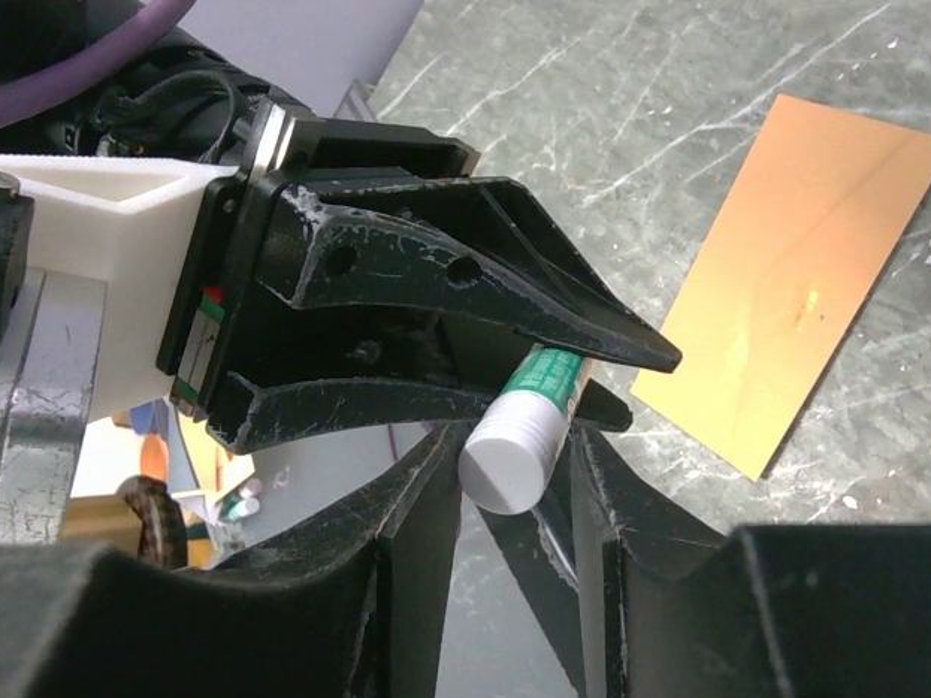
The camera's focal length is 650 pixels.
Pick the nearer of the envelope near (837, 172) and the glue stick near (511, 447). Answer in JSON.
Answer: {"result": "glue stick"}
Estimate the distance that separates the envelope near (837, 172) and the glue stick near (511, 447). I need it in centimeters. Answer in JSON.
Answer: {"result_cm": 33.0}
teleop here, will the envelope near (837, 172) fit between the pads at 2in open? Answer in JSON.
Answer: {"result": false}
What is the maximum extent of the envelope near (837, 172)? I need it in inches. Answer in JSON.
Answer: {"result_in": 8.6}
